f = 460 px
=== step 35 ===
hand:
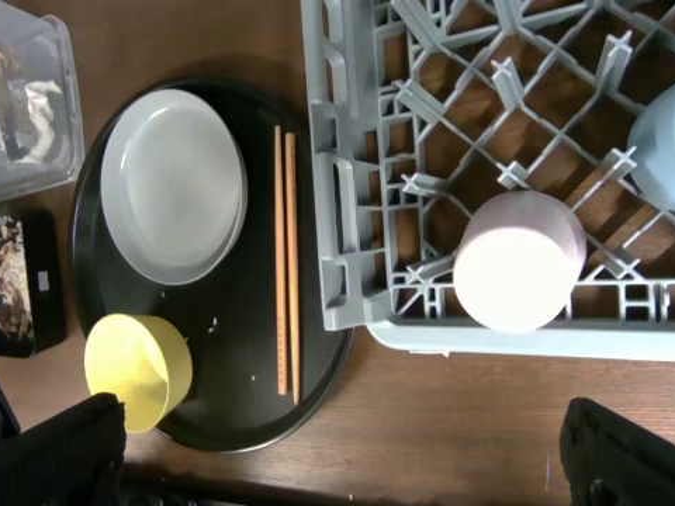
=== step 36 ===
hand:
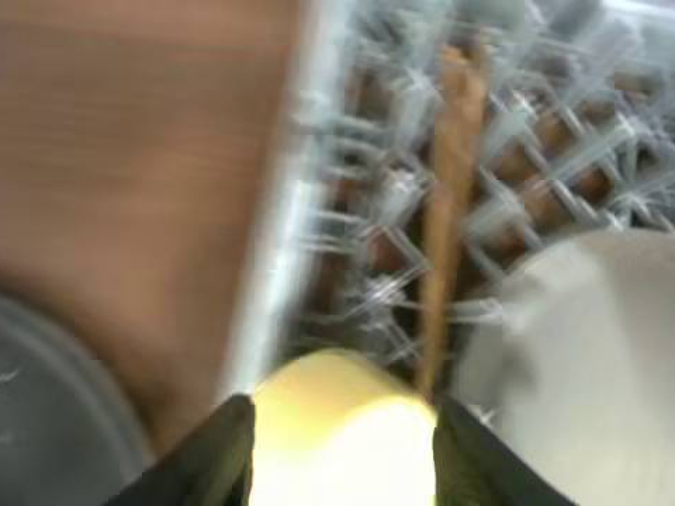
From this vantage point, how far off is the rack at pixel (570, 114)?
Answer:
32.1 cm
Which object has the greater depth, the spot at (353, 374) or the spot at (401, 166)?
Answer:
The spot at (401, 166)
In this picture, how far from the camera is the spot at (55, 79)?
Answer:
33.6 cm
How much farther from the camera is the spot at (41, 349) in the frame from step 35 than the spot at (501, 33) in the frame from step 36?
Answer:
22.3 cm
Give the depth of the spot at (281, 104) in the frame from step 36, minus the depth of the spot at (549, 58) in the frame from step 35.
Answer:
4.4 cm
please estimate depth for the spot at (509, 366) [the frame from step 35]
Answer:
33.9 cm
